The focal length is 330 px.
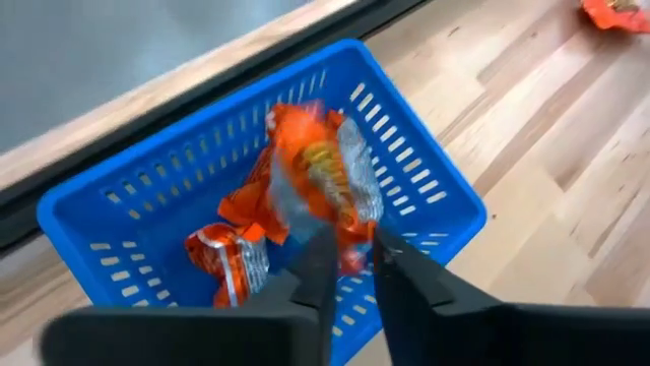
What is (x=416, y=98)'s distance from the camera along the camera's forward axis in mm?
238

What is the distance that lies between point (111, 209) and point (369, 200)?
0.401 feet

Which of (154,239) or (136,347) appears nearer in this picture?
(136,347)

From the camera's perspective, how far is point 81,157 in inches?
6.21

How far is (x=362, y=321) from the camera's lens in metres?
0.138

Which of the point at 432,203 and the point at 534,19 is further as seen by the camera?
the point at 534,19

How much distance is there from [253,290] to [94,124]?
121mm

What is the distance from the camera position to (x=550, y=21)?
300 millimetres

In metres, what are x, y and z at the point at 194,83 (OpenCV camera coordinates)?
(-0.075, -0.057, 0.185)

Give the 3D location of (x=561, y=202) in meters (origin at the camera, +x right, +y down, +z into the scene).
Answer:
(0.179, 0.013, 0.249)

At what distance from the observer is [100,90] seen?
0.184 m

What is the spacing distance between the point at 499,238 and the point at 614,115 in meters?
0.181

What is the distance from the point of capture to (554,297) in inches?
8.89

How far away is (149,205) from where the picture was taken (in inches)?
6.13

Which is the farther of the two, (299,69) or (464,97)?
(464,97)

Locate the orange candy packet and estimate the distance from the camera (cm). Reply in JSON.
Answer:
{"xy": [320, 188], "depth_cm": 15.6}

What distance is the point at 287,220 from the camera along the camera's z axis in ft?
0.510

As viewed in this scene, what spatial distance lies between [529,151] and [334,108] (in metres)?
0.169
